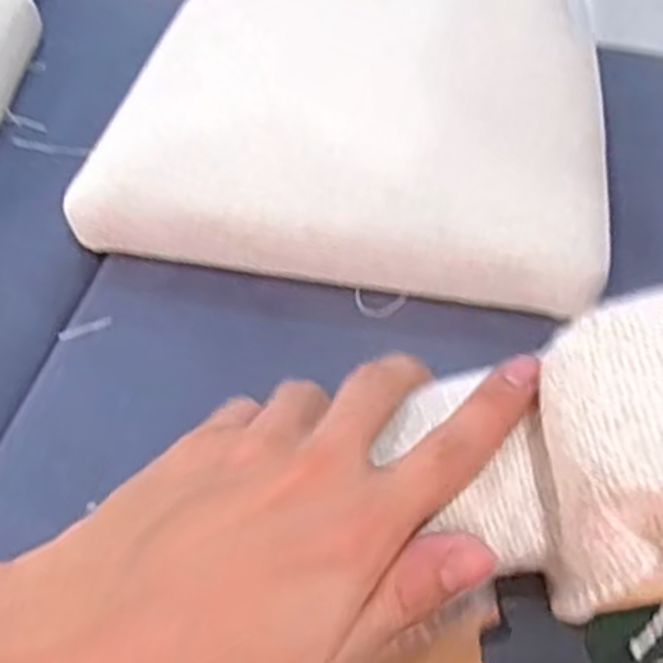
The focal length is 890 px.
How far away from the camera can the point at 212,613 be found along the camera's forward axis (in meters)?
0.25

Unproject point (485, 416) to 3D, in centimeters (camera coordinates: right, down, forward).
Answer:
(4.9, 2.7, 28.5)

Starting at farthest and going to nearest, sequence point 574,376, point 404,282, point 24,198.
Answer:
point 24,198, point 404,282, point 574,376

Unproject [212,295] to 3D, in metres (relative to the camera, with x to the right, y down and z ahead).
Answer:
(-0.114, -0.035, 0.852)

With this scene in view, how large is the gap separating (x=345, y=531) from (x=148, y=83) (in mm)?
729

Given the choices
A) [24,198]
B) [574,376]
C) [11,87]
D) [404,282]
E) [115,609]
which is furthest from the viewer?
[11,87]

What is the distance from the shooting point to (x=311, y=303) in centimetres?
84.0

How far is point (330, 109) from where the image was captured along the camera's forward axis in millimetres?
848

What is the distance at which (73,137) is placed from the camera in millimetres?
990

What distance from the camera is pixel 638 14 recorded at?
1.30m

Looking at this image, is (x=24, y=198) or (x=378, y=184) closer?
(x=378, y=184)

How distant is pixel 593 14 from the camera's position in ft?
4.25

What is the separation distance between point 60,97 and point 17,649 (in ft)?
2.93

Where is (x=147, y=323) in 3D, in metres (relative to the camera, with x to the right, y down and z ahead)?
(-0.173, -0.008, 0.836)

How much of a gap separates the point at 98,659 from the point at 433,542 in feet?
0.33

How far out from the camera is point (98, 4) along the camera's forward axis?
113.4 cm

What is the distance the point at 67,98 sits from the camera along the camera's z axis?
1.02m

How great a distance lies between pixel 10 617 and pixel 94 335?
612mm

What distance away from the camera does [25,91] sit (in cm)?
101.6

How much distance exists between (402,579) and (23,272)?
26.92 inches

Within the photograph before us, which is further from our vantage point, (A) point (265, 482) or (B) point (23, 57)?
(B) point (23, 57)

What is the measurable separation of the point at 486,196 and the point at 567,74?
17.2cm

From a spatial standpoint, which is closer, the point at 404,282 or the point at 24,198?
the point at 404,282
